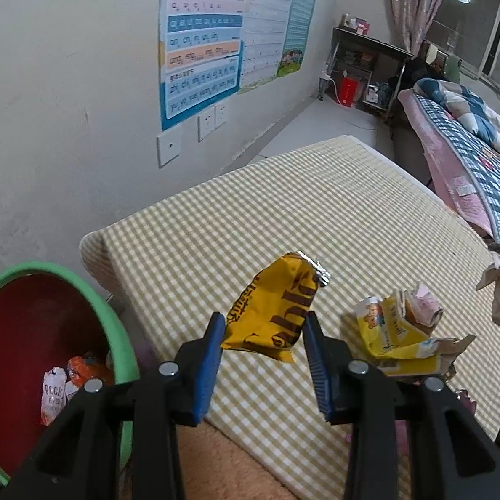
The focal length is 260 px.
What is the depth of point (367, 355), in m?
0.231
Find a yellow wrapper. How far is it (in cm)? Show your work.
Position in the image: (265, 321)
Edges: (255, 352), (289, 253)
Size in pixels = sqrt((289 - 255)^2 + (352 - 253)^2) = 105 px
Actual size ≈ 5.1 cm
Distance from the camera = focal length * actual size / size in pixels = 260 * 5.1 / 105 = 12.6 cm
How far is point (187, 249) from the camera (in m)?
0.278
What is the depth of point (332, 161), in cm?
43.9
